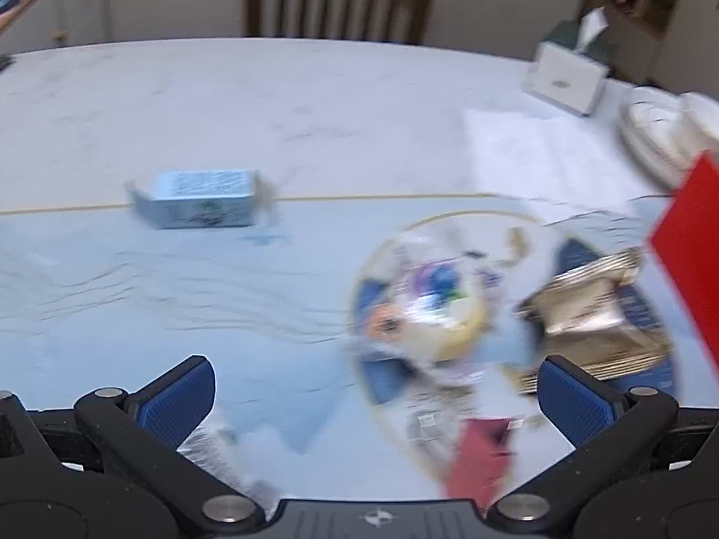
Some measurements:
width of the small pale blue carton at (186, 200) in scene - 4 centimeters.
